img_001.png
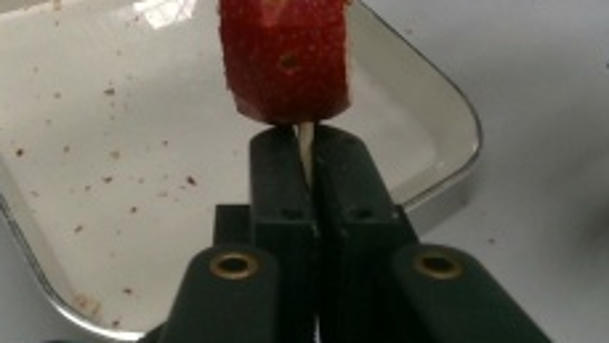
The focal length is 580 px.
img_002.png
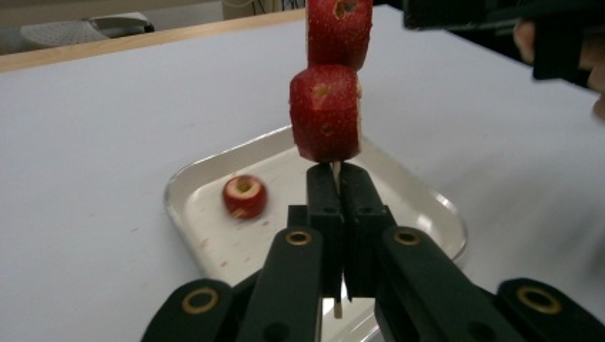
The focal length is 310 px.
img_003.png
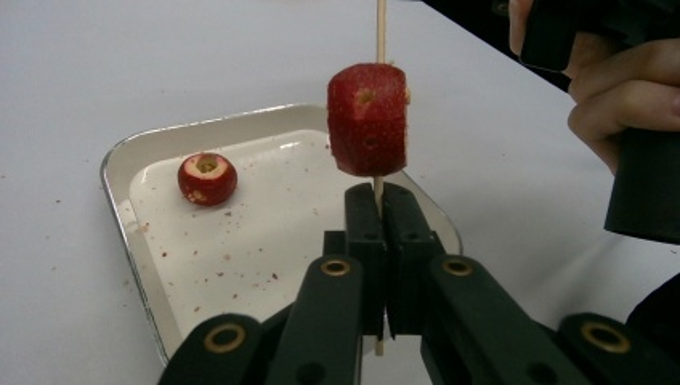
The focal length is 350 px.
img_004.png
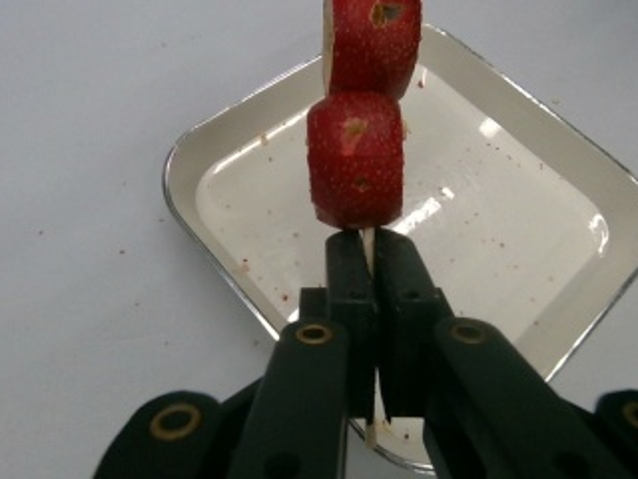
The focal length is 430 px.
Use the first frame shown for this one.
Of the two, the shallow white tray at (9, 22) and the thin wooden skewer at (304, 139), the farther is the shallow white tray.
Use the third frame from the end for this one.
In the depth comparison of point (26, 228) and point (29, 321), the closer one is point (29, 321).
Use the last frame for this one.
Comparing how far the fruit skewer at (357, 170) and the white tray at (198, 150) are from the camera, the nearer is the fruit skewer.
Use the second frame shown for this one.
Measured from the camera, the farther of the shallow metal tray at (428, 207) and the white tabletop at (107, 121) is the white tabletop.
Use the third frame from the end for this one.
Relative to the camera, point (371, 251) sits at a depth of 7.3 cm.
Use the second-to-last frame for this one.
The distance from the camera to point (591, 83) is 12.9 cm.
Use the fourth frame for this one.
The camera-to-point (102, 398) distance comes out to 13.8 cm.
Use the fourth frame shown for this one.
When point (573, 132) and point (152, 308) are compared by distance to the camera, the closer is point (152, 308).
